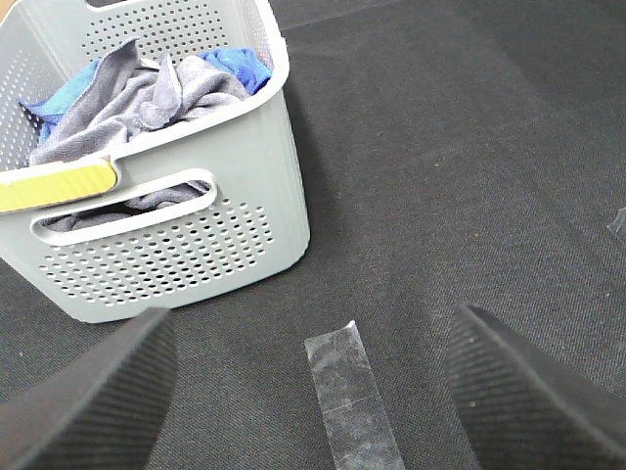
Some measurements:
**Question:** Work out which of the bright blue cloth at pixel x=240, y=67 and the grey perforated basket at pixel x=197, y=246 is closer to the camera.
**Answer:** The grey perforated basket

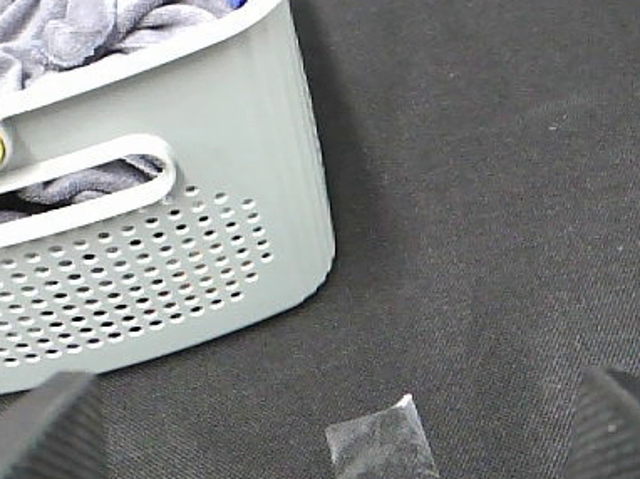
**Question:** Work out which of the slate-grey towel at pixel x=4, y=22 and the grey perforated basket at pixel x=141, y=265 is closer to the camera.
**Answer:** The grey perforated basket

